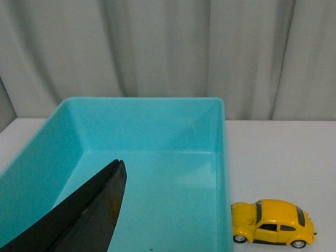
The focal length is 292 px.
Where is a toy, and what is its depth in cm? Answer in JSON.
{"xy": [274, 222], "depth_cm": 33.5}
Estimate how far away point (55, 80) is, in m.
0.535
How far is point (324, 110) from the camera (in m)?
0.566
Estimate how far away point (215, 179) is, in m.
0.441
